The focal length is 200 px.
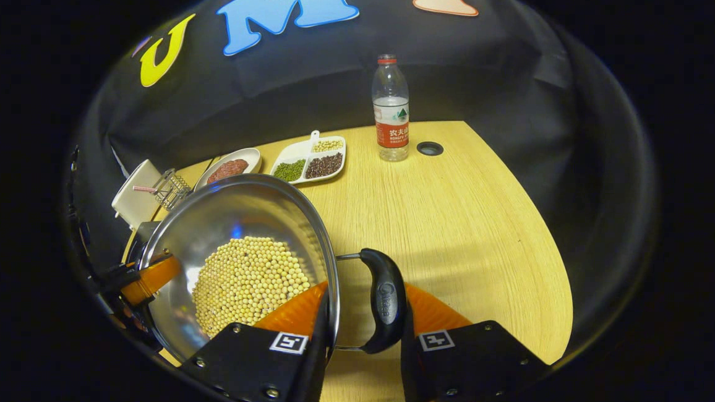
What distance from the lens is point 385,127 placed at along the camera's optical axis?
0.306 m

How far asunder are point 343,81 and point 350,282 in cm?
45.3

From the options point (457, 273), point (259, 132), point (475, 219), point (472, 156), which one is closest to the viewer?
point (457, 273)

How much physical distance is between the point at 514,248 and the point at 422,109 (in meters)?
0.408

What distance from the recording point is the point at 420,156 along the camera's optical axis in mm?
356

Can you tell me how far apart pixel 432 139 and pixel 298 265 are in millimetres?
382

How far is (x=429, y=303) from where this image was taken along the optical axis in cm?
9.7

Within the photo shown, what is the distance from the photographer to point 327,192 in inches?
13.11

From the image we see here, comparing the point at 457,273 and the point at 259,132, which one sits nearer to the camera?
the point at 457,273

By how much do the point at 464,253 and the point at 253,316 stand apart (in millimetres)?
247

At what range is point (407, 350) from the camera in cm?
6.0

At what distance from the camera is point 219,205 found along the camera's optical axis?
20.5cm

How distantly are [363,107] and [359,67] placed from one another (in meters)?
0.117

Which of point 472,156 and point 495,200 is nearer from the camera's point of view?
point 495,200

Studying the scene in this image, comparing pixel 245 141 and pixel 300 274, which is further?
pixel 245 141

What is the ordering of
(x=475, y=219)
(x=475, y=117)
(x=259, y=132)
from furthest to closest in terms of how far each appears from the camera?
(x=259, y=132), (x=475, y=117), (x=475, y=219)

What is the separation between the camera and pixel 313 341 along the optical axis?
6.6 centimetres

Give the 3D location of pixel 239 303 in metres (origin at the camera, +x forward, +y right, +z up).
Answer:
(0.154, -0.123, -0.121)

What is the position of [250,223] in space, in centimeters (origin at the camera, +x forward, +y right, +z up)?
(21.4, -12.8, -3.1)

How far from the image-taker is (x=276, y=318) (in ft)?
0.268

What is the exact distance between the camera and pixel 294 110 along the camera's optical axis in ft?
1.460

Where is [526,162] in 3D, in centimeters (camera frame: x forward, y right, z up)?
(43.2, 51.0, 13.5)

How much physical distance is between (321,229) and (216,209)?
0.560 ft
